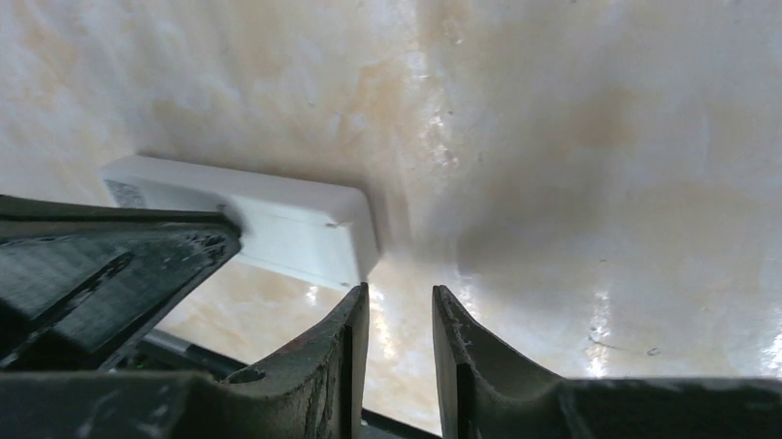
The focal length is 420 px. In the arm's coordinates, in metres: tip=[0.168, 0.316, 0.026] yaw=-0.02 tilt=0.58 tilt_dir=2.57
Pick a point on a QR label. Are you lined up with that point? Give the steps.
QR label: at (127, 194)
Spot straight below the gripper: (421, 269)
Error right in the image ~ -0.144 m
Error up in the image ~ 0.006 m
Image right, in the arm's axes = (cos(yaw), sin(yaw)) = (cos(-0.02), sin(-0.02)) = (1.000, -0.020)
Image up, in the arm's axes = (-sin(yaw), cos(yaw)) = (0.020, 1.000)
Move = error right * image right + error up * image up = -0.144 * (1.000, -0.020) + 0.006 * (0.020, 1.000) = (-0.144, 0.009) m
Goal = tip + move = (0.168, 0.316) + (-0.144, 0.009) = (0.024, 0.325) m
Distance to move = sqrt((-0.144)**2 + 0.009**2) = 0.144 m
Lined up (within 0.02 m)? 0.144 >= 0.02, so no
